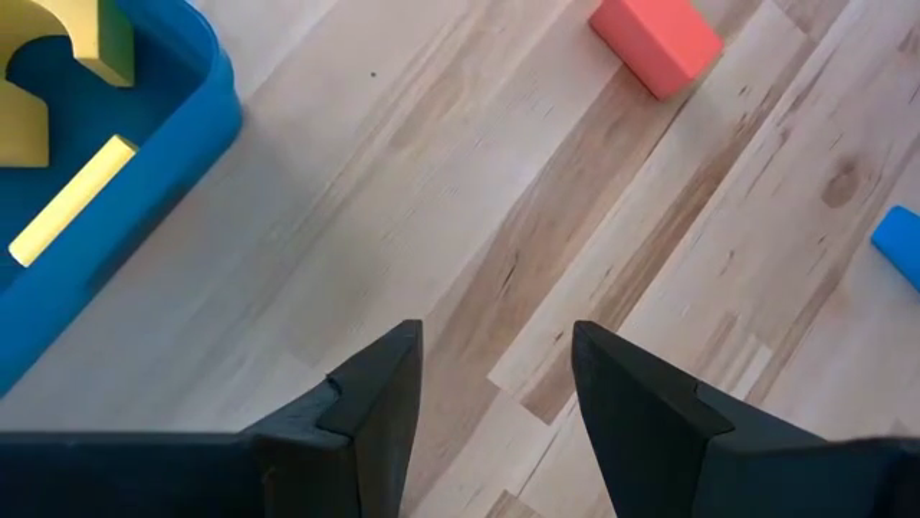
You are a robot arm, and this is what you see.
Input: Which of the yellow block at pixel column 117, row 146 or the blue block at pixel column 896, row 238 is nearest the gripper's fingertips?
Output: Closest is the yellow block.
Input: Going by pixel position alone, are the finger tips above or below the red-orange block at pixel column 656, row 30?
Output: In the shot, the finger tips are below the red-orange block at pixel column 656, row 30.
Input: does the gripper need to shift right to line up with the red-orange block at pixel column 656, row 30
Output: yep
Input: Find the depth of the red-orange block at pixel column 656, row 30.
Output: 23.1 cm, roughly.
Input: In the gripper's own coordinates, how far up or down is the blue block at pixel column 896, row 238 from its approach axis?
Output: For the arm to point straight at the blue block at pixel column 896, row 238, its up/down shift in gripper coordinates is 2.7 cm down.
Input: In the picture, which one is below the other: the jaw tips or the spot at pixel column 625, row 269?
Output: In the picture, the jaw tips are below the spot at pixel column 625, row 269.
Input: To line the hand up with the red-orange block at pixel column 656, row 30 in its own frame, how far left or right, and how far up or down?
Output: Move 8.6 cm to the right and 8.6 cm up.
